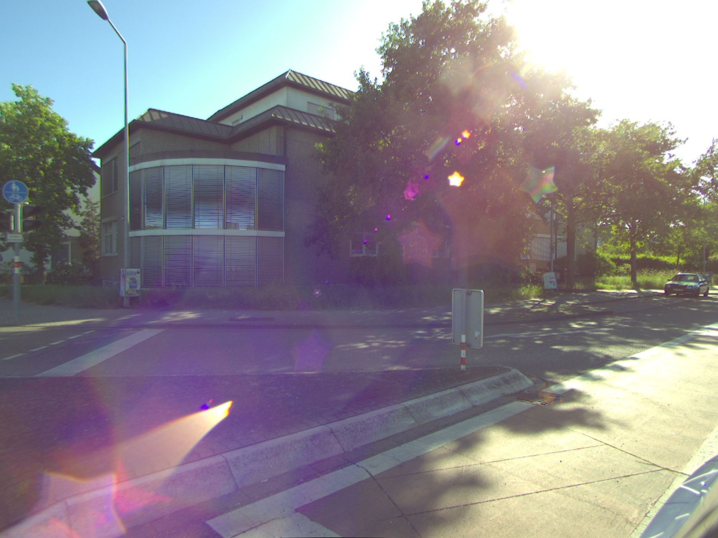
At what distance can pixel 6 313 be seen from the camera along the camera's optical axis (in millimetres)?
11999

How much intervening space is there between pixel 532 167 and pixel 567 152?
3.57ft

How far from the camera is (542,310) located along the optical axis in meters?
15.6

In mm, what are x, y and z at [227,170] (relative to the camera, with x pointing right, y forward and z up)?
(-6258, 20807, 4519)

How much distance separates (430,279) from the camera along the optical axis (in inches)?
826

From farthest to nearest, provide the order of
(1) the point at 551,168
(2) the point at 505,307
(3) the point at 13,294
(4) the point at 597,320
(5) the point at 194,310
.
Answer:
1. (3) the point at 13,294
2. (2) the point at 505,307
3. (1) the point at 551,168
4. (4) the point at 597,320
5. (5) the point at 194,310

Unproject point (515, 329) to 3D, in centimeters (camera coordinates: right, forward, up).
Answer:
(398, 1163, -149)

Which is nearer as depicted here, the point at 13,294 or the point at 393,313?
the point at 393,313

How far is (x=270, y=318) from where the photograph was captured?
11756 millimetres

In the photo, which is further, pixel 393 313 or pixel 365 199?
pixel 365 199

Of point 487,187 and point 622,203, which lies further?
point 622,203

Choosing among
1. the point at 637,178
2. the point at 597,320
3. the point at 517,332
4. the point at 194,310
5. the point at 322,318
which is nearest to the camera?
the point at 517,332

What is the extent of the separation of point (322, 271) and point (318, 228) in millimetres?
4534

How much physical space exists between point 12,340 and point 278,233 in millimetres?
14221

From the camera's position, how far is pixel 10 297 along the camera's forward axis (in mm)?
16625

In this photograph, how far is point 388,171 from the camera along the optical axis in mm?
15779

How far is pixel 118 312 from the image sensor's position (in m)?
12.5

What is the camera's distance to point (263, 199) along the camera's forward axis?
21507mm

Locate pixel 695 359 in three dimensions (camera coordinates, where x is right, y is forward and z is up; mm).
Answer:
(5620, 7785, -1455)

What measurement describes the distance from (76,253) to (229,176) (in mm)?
16785

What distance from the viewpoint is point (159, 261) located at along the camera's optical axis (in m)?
21.1

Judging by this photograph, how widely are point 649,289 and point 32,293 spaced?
3396 centimetres

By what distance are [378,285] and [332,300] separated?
2.08m
